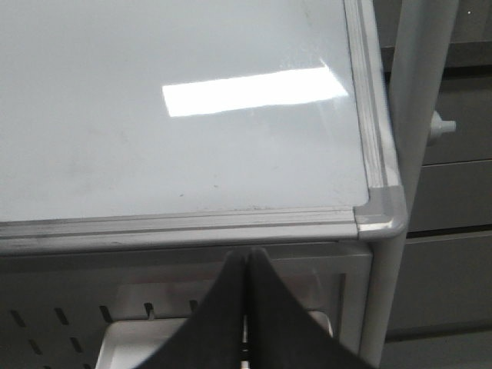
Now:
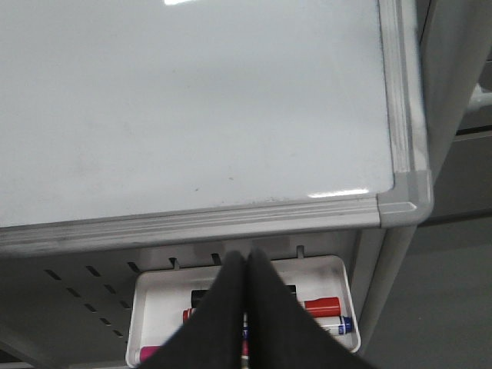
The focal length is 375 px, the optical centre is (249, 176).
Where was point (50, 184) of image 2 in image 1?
[42, 184]
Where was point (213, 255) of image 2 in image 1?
[191, 302]
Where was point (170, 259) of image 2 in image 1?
[145, 305]
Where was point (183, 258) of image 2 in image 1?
[159, 305]
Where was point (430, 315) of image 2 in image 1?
out of view
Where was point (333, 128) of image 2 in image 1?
[312, 147]
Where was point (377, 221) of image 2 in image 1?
[355, 231]
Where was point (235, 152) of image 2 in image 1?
[222, 163]
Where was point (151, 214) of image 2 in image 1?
[134, 216]
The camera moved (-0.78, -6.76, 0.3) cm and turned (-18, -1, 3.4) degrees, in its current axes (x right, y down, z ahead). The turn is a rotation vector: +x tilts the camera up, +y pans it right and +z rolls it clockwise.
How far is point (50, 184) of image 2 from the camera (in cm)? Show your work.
Same point in image 1: (42, 184)
Lens distortion: small
Without the rotation = (42, 184) rotated by (18, 1, -3.4) degrees = (40, 76)
Disparity in y = 76 − 184 = -108 px
Pixels from centre = 76 − 176 = -100 px
Depth = (focal length × move down − pixels from centre × move ahead) ÷ disparity = (375 × (-6.76) − (-100) × 0.3) ÷ (-108) = (-2535 − (-30)) ÷ (-108) = -2505 ÷ (-108) = 23.2 cm
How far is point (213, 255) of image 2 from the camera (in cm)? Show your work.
Same point in image 1: (191, 302)
Lens distortion: small
Without the rotation = (191, 302) rotated by (18, 1, -3.4) degrees = (204, 182)
Disparity in y = 182 − 255 = -73 px
Pixels from centre = 182 − 176 = 6 px
Depth = (focal length × move down − pixels from centre × move ahead) ÷ disparity = (375 × (-6.76) − 6 × 0.3) ÷ (-73) = (-2535 − 1.8) ÷ (-73) = -2536.8 ÷ (-73) = 34.8 cm
